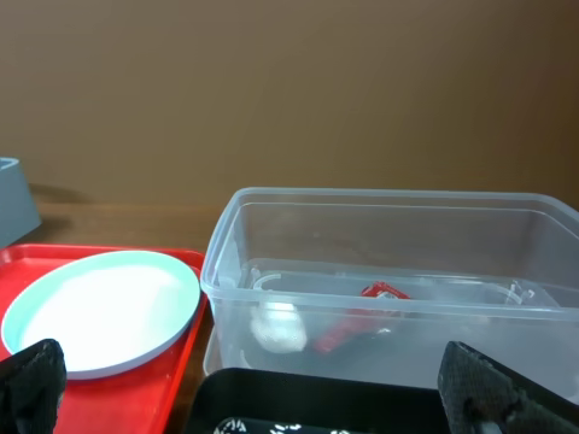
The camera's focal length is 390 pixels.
[request] Would pixel (144, 275) be farther from the viewpoint than pixel (41, 77)?
[reply] No.
[request] When you look at this picture and think about how far things are from the camera, which would you say is nearer, pixel (315, 241) or pixel (45, 355)?
[reply] Pixel (45, 355).
[request] Depth of pixel (127, 375) from the viewer in mm?
[reply] 311 mm.
[request] Tell me how far into the scene pixel (153, 271) sits, measured from the camera. Give it in mm.
[reply] 434 mm.
